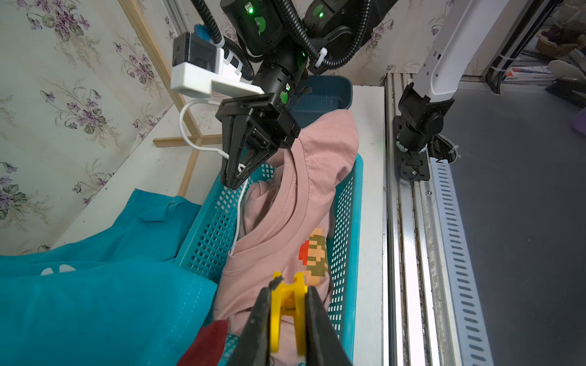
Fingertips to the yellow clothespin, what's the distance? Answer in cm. 0.2 centimeters
